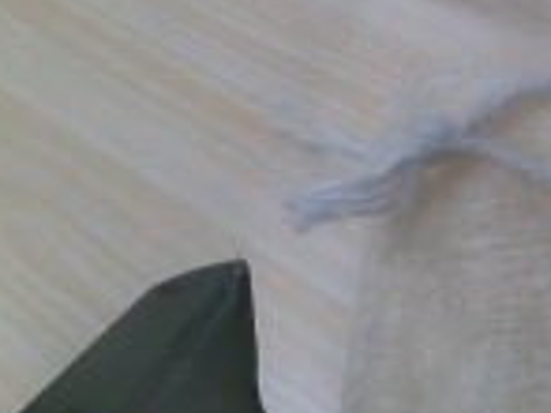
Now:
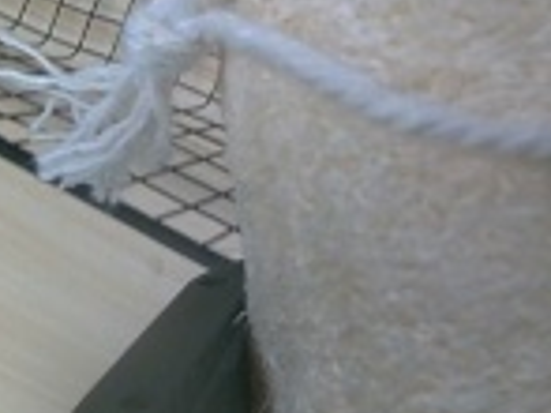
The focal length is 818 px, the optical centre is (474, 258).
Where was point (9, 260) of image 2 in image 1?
out of view
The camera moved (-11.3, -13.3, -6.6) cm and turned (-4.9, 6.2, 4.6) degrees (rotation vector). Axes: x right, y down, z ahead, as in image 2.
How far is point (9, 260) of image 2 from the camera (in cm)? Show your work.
In image 1: out of view, so can't triangulate
Depth ≈ 29.1 cm
